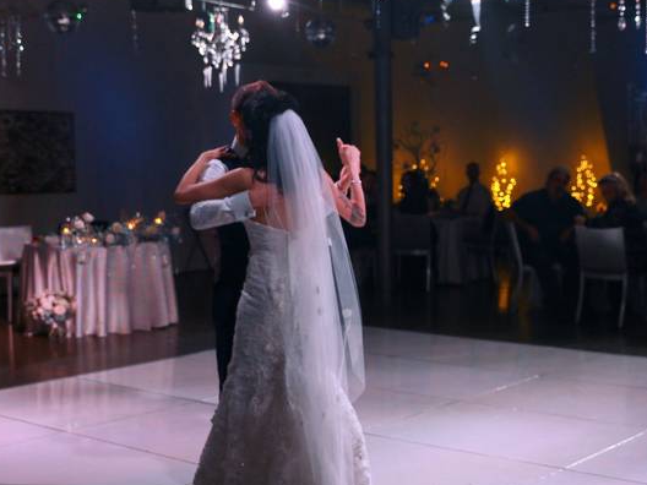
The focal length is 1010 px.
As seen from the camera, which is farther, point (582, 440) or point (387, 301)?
point (387, 301)

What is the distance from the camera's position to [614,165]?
14.8m

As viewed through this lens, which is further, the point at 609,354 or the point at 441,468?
the point at 609,354

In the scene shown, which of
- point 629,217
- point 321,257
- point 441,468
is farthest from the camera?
point 629,217

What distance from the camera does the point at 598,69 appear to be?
14930 millimetres

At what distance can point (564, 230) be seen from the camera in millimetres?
9645

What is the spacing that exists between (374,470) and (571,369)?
2.70 m

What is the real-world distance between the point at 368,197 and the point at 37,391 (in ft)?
19.9

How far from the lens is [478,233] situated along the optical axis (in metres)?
11.8

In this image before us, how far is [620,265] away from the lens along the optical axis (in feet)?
28.4

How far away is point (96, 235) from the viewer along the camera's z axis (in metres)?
8.75

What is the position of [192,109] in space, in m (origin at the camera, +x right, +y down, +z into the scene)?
(-1.70, -1.75, 13.34)

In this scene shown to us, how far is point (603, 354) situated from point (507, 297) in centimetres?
323

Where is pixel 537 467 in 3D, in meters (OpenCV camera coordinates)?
(1.01, 1.06, 4.71)

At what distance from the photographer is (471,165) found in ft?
41.8

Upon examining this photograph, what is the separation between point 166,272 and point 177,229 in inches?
18.6

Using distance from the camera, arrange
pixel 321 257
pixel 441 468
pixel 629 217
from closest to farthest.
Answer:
pixel 321 257
pixel 441 468
pixel 629 217

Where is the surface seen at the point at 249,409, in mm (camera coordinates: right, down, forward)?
(-275, 626, 3820)

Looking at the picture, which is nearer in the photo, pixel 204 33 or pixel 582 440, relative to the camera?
pixel 582 440

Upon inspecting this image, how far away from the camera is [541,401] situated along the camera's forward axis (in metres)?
6.04

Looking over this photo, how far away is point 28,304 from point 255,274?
17.5 ft

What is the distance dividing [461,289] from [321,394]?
305 inches

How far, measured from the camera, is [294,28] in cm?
1440
